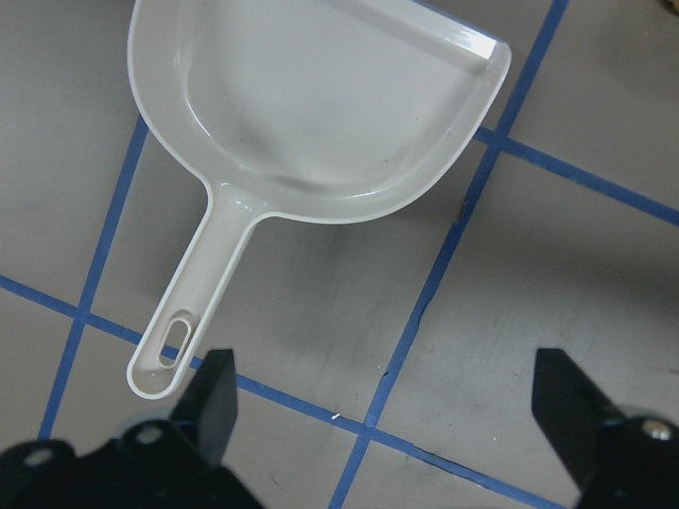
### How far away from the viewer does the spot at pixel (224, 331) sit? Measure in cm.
37.8 cm

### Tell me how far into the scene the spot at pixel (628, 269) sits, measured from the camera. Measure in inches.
14.2 in

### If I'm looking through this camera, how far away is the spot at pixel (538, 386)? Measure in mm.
143 mm

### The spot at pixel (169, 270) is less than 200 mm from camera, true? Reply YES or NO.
NO

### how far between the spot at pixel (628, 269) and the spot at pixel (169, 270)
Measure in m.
0.339 m

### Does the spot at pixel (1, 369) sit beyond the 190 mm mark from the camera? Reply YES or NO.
YES

